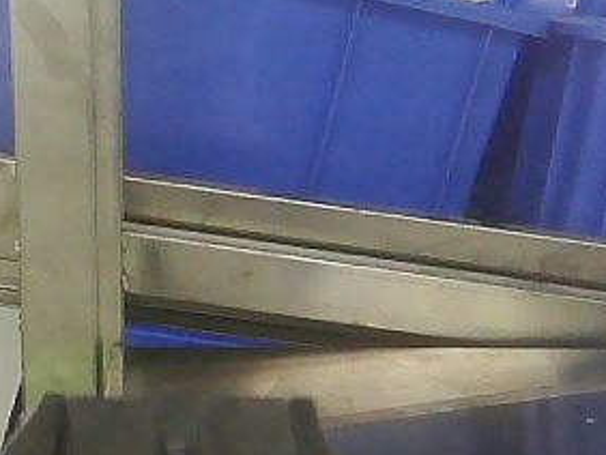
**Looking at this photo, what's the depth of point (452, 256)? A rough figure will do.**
approximately 724 millimeters

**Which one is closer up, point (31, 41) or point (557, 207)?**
point (31, 41)

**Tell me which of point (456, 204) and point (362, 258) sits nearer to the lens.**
point (362, 258)

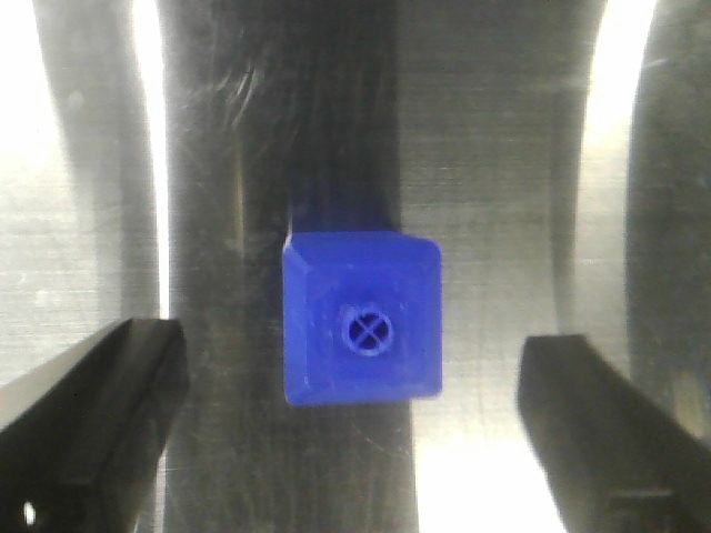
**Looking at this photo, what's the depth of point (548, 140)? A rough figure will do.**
approximately 218 millimeters

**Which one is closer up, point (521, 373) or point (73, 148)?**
point (521, 373)

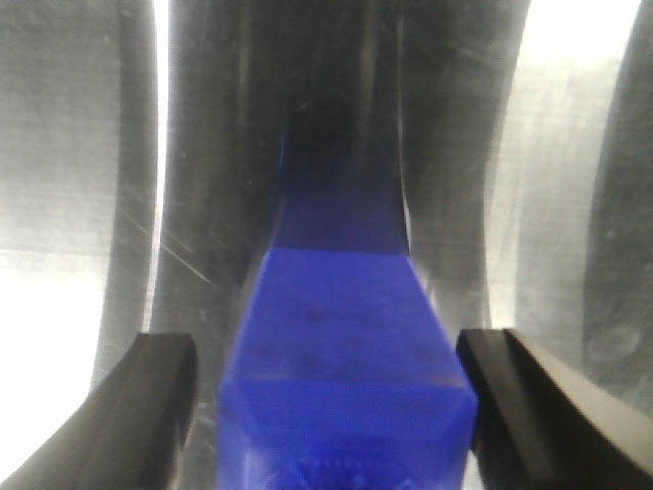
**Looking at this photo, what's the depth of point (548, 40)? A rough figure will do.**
approximately 134 millimeters

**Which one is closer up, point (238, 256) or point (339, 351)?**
point (339, 351)

